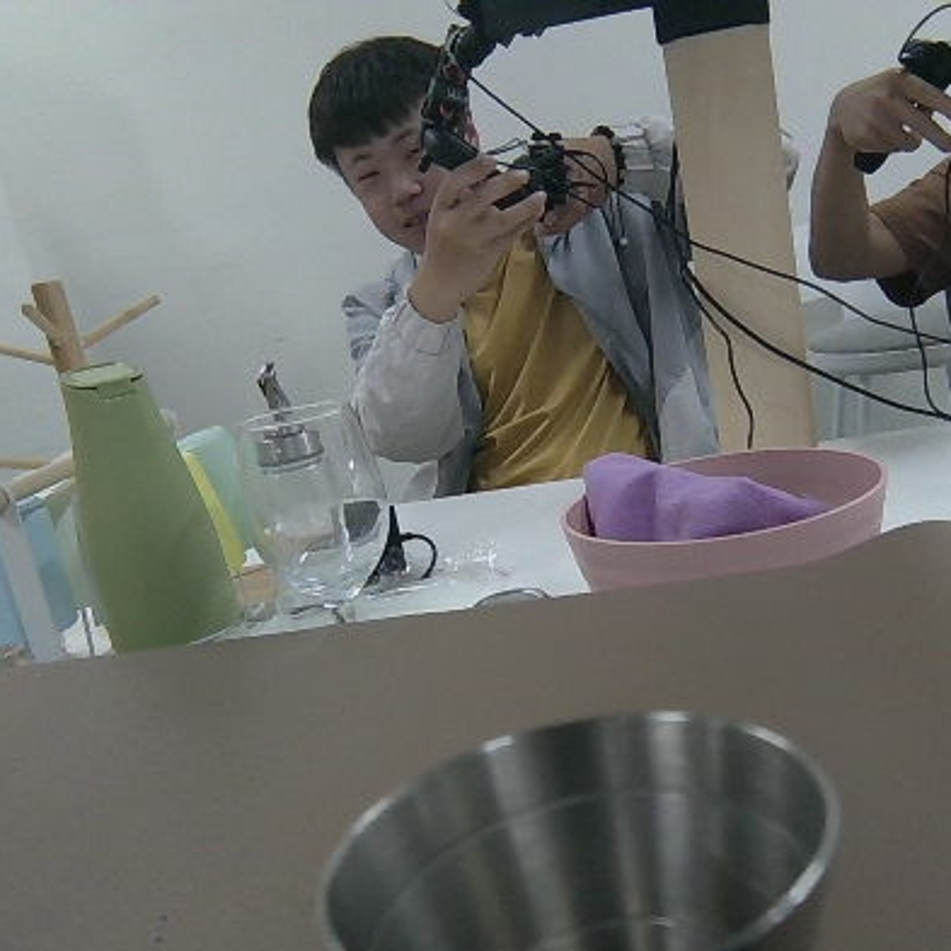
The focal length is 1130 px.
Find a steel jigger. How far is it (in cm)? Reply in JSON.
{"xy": [586, 930], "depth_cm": 12.7}
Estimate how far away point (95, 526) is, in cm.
59.5
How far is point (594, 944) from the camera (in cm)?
12.7
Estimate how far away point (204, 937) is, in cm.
30.8
